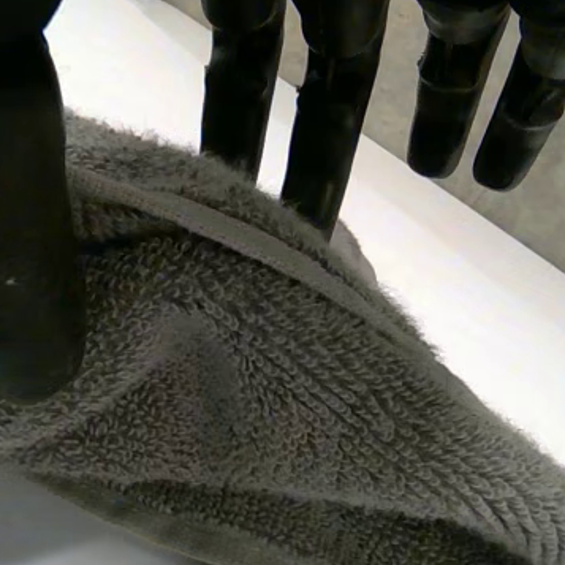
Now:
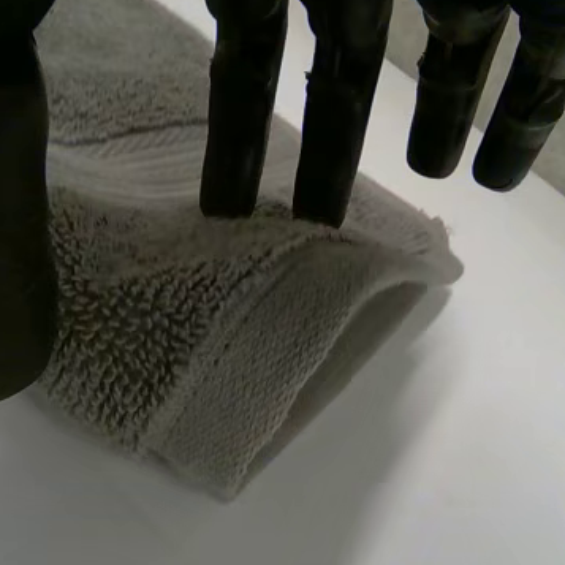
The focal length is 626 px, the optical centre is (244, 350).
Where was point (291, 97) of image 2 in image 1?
[558, 390]
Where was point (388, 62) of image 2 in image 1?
out of view
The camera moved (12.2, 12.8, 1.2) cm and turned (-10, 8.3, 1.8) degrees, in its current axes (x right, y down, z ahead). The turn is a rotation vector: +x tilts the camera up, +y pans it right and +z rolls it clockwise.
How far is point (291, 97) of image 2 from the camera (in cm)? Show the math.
Same point in image 1: (558, 390)
Lens distortion: small
Without the rotation = (558, 390) rotated by (10, -8.3, -1.8) degrees = (452, 273)
Disparity in y = 273 - 97 = 176 px
Pixels from centre = 273 - 350 = -77 px
Depth = (focal length · move down - pixels from centre · move ahead) / disparity = (626 · 12.8 - (-77) · 1.2) / 176 = (8012.8 - (-92.4)) / 176 = 8105.2 / 176 = 46.1 cm
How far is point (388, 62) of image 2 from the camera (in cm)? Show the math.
Same point in image 1: out of view, so can't triangulate
Depth ≈ 57.6 cm
